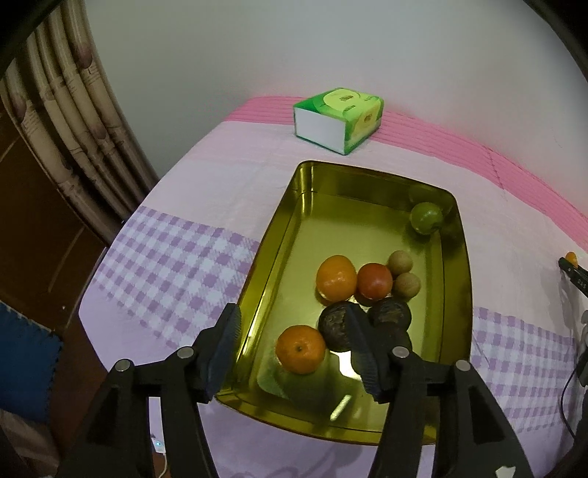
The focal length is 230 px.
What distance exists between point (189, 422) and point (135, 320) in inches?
8.26

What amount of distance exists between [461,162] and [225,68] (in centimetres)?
56.6

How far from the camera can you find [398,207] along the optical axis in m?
0.238

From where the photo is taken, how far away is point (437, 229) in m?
0.208

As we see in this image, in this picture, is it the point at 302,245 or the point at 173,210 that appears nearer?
the point at 302,245

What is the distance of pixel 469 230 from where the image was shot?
0.221 m

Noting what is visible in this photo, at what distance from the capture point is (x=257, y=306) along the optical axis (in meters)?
0.189

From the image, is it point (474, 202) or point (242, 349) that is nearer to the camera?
point (242, 349)

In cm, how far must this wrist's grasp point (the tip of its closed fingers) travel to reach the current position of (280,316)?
6.5

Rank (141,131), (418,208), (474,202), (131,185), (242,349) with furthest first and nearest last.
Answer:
(131,185), (141,131), (474,202), (418,208), (242,349)

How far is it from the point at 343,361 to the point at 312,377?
2.8cm

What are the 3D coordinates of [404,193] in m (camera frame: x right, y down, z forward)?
(0.120, -0.061, 0.218)

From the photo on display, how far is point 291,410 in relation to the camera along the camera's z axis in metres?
0.147

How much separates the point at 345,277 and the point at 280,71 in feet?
1.583

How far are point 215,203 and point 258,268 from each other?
0.140m

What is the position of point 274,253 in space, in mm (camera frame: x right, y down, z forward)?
(-17, 3, 208)

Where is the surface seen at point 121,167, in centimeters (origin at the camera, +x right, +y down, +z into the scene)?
(-73.9, -35.7, 72.0)

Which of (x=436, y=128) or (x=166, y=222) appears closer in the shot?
(x=166, y=222)

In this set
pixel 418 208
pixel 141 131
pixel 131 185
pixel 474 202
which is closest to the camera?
pixel 418 208

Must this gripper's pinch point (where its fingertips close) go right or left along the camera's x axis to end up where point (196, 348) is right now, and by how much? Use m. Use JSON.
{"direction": "left", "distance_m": 0.038}

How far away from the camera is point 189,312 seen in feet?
0.643

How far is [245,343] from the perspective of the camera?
177 millimetres

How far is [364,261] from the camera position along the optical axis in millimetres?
212

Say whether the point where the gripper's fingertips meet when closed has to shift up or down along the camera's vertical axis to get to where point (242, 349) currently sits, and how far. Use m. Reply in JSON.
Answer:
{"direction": "down", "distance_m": 0.049}

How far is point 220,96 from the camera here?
0.493 meters

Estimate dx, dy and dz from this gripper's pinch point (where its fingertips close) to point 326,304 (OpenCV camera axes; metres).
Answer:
(0.029, 0.013, 0.062)

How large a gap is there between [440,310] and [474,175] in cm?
26.8
